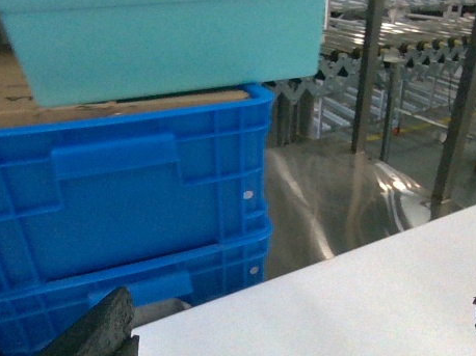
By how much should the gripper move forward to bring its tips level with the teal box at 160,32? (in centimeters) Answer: 39.4 cm.
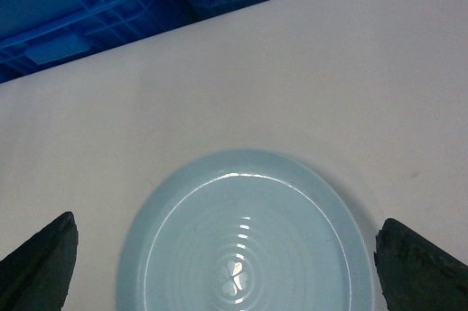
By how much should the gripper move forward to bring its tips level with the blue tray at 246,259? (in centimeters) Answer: 10.4 cm.
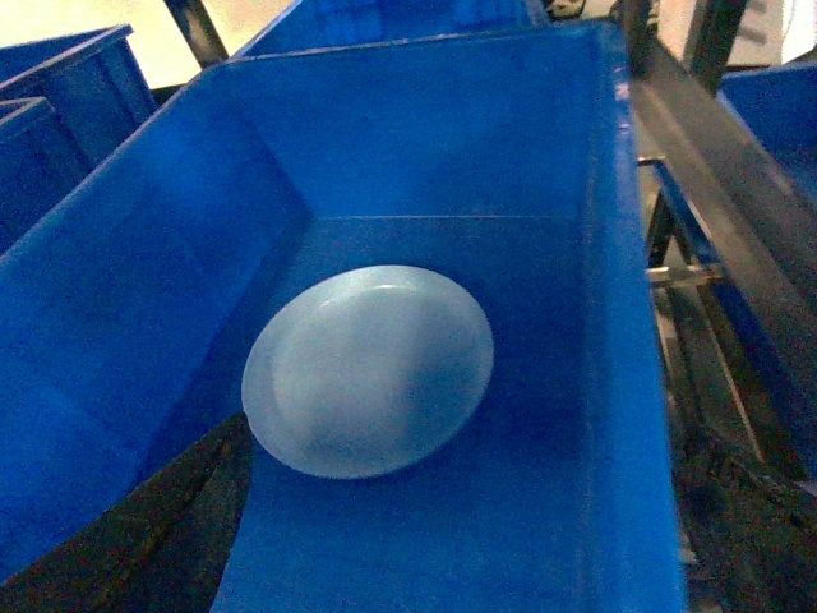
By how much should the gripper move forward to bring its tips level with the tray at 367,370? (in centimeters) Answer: 24.5 cm.
